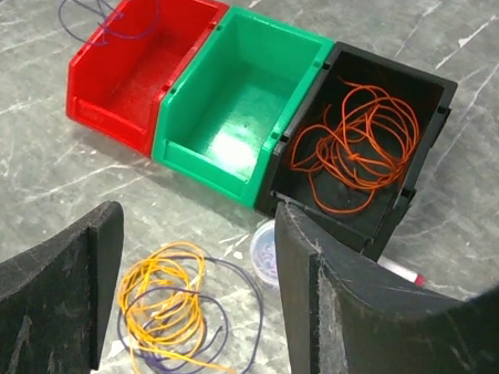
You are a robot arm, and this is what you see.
the black plastic bin at <434, 94> left/right of gripper: Right
forward reach from the jaw tips to the black plastic bin at <434, 94>: 9.9 in
